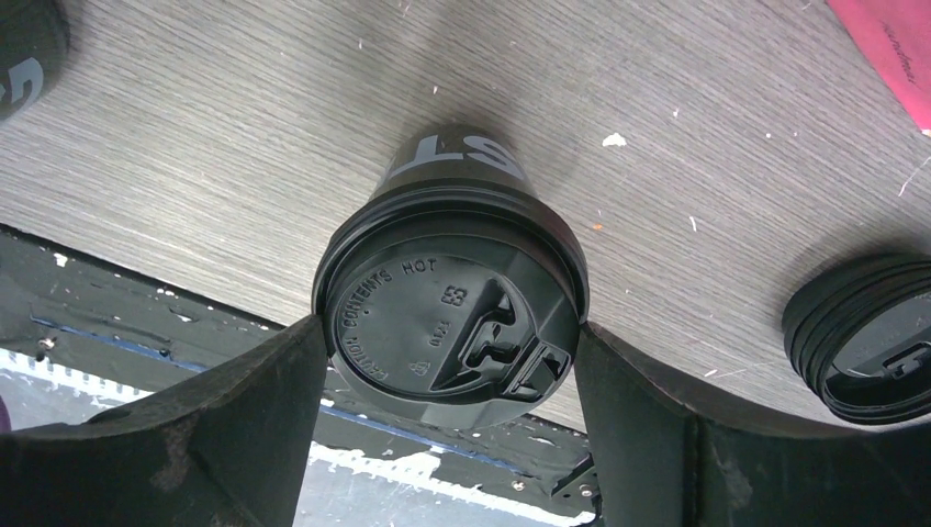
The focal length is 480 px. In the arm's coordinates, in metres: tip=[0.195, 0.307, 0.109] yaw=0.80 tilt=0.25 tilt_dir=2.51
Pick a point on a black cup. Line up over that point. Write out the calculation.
Black cup: pixel (450, 284)
Spot straight below the gripper: (450, 327)
Error right in the image ~ 0.000 m
Error up in the image ~ 0.023 m
Image right, in the arm's axes = (cos(yaw), sin(yaw)) = (cos(0.80), sin(0.80)) = (0.697, 0.717)
Image up, in the arm's axes = (-sin(yaw), cos(yaw)) = (-0.717, 0.697)
Move = error right * image right + error up * image up = 0.000 * (0.697, 0.717) + 0.023 * (-0.717, 0.697) = (-0.016, 0.016) m
Goal = tip + move = (0.195, 0.307) + (-0.016, 0.016) = (0.179, 0.323) m
Distance to move = sqrt((-0.016)**2 + 0.016**2) = 0.023 m
Already lined up (within 0.02 m)? 0.023 >= 0.02, so no
